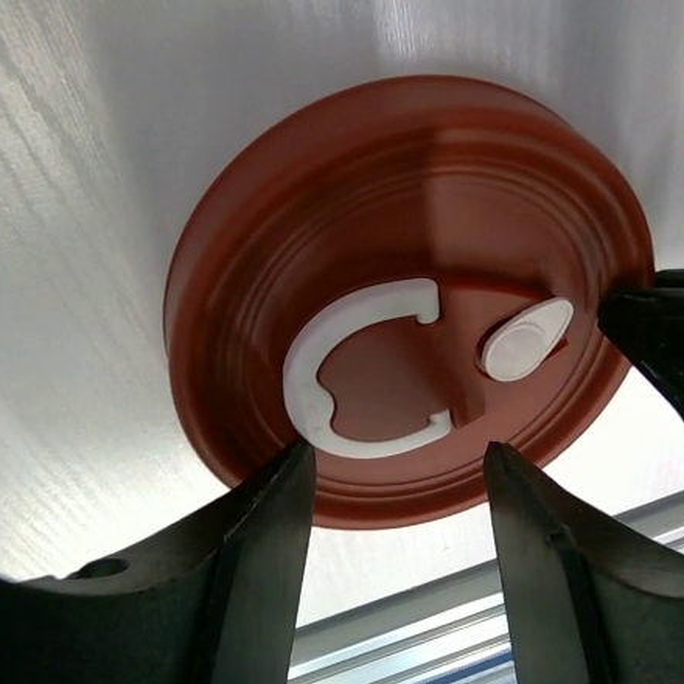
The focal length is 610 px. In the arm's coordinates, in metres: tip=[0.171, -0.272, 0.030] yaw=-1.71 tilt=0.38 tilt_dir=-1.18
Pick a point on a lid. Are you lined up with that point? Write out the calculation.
Lid: pixel (394, 271)
Spot straight below the gripper: (398, 446)
Offset right in the image ≈ -0.001 m
Offset up in the image ≈ 0.047 m
Image right, in the arm's axes = (cos(yaw), sin(yaw)) = (cos(-1.71), sin(-1.71)) = (-0.139, -0.990)
Image up, in the arm's axes = (-sin(yaw), cos(yaw)) = (0.990, -0.139)
Move = offset right × image right + offset up × image up = -0.001 × (-0.139, -0.990) + 0.047 × (0.990, -0.139) = (0.047, -0.006) m
Goal = tip + move = (0.171, -0.272) + (0.047, -0.006) = (0.218, -0.278) m
Length of the move = √(0.047² + (-0.006)²) = 0.047 m
Lined up (within 0.02 m)? 0.047 ≥ 0.02, so no
